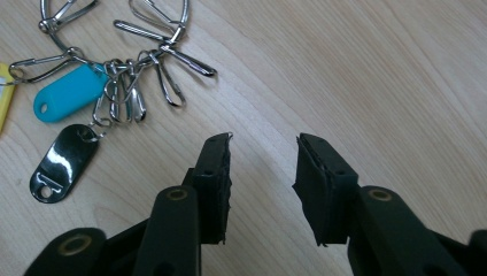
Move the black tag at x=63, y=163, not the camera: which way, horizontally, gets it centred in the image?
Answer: right
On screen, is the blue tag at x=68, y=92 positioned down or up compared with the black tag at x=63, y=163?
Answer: up
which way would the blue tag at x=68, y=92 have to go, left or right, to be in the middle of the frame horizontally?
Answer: right
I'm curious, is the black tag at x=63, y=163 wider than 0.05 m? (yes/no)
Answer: no
